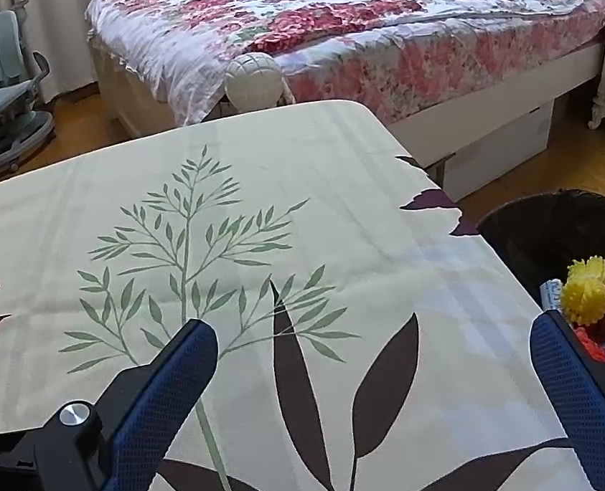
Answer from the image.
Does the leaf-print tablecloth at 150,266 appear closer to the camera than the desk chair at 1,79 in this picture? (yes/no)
Yes
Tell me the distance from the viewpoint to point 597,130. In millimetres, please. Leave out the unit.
1614
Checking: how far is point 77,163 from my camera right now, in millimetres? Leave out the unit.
447
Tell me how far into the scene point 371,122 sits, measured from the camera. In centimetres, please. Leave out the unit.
45.1
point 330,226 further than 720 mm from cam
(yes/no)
No
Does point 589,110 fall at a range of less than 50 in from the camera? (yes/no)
No
